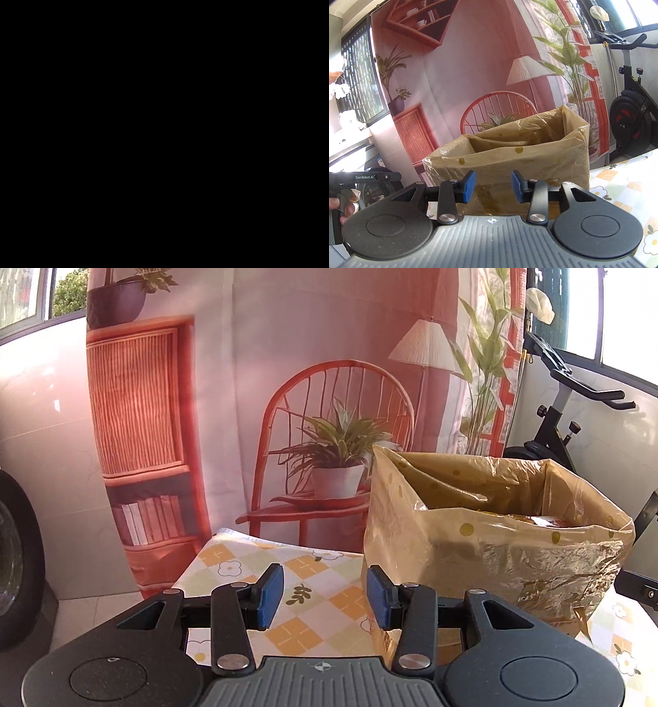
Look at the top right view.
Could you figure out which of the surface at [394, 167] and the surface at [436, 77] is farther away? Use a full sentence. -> Between the surface at [394, 167] and the surface at [436, 77], the greater distance from the camera belongs to the surface at [394, 167].
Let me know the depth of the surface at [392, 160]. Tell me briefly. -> The depth of the surface at [392, 160] is 105.7 cm.
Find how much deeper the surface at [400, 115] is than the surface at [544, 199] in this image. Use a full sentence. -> The range offset of the surface at [400, 115] beyond the surface at [544, 199] is 59.5 cm.
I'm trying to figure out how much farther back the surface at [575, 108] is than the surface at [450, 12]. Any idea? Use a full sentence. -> The depth of the surface at [575, 108] exceeds that of the surface at [450, 12] by 17.7 cm.
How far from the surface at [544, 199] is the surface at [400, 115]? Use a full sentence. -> The straight-line distance between the surface at [400, 115] and the surface at [544, 199] is 77.8 cm.
